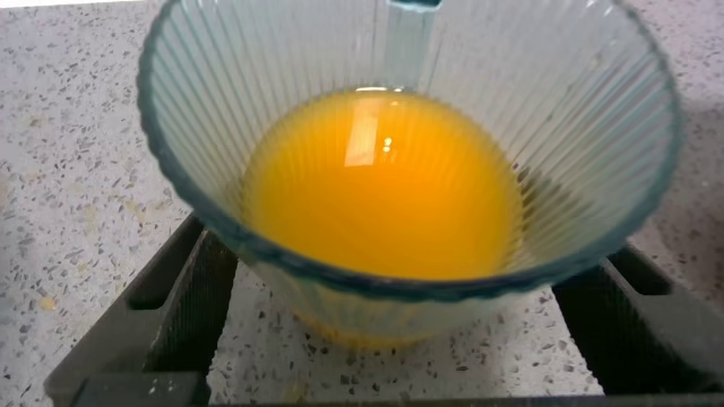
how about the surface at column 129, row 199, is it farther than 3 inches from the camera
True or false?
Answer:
true
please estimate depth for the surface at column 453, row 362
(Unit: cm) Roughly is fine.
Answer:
~14 centimeters
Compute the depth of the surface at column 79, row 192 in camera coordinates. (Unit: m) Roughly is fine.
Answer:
~0.17 meters
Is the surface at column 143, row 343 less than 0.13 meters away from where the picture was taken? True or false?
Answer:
true
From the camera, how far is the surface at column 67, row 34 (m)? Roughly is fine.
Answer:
~0.22 meters
